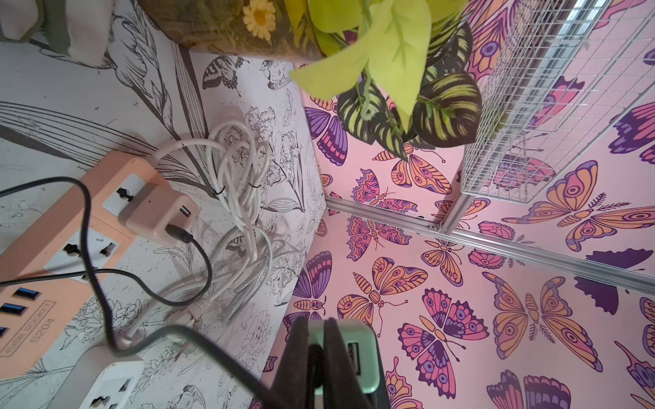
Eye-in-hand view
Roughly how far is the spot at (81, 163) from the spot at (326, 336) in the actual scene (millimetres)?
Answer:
230 mm
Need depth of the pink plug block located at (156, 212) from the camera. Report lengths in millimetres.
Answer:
182 mm
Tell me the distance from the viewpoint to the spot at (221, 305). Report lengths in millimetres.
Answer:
392 mm
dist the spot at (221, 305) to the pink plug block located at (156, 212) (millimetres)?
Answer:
267 mm
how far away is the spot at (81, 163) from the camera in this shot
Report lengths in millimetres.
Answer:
184 mm
